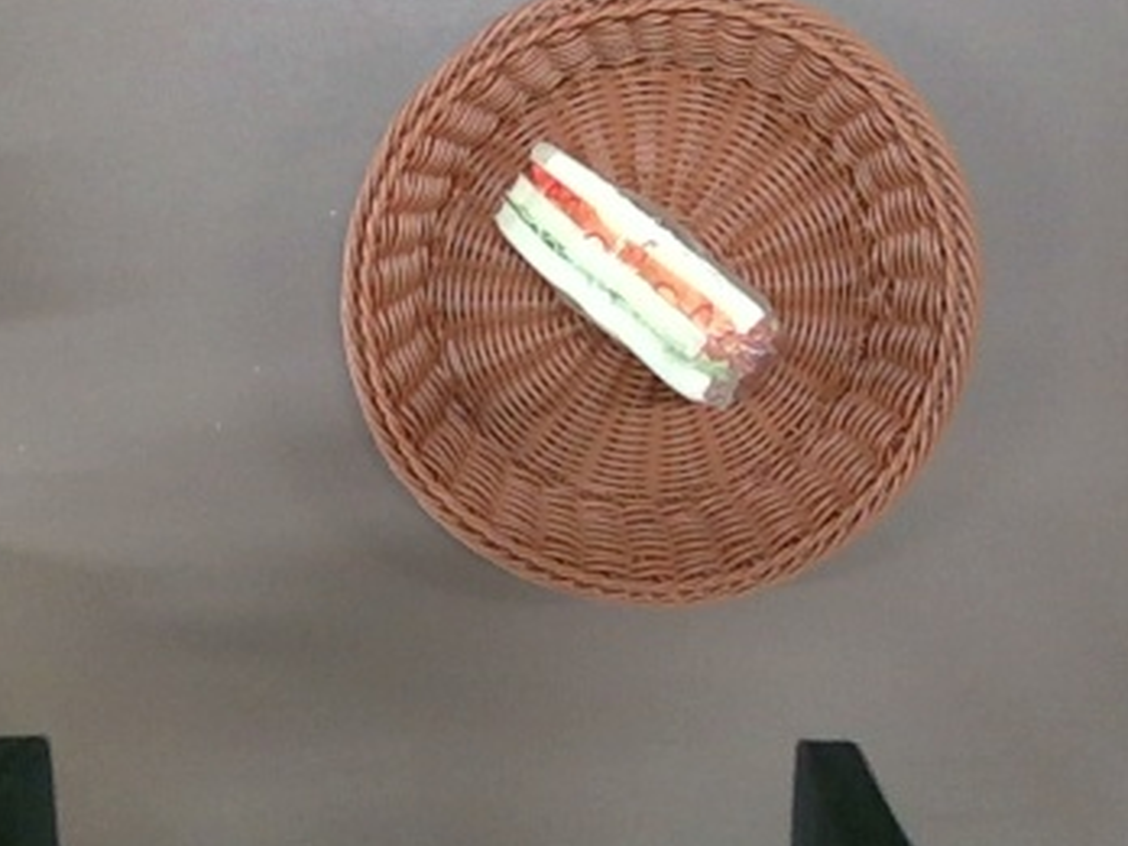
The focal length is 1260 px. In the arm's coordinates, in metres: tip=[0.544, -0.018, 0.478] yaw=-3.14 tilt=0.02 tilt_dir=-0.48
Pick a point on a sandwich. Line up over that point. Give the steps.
Sandwich: pixel (633, 277)
Where the gripper would land: (518, 318)
Gap right in the picture ≈ 0.051 m
Gap up in the picture ≈ 0.028 m
Picture right, in the arm's axes = (cos(yaw), sin(yaw)) = (cos(-3.14), sin(-3.14)) = (-1.000, -0.002)
Picture up, in the arm's axes = (-sin(yaw), cos(yaw)) = (0.002, -1.000)
Move = gap right · picture right + gap up · picture up = 0.051 · (-1.000, -0.002) + 0.028 · (0.002, -1.000) = (-0.051, -0.028) m
New position = tip + move = (0.544, -0.018) + (-0.051, -0.028) = (0.493, -0.046) m
Distance to move = √((-0.051)² + (-0.028)²) = 0.058 m
Lined up to begin with (within 0.02 m)? 0.058 ≥ 0.02, so no
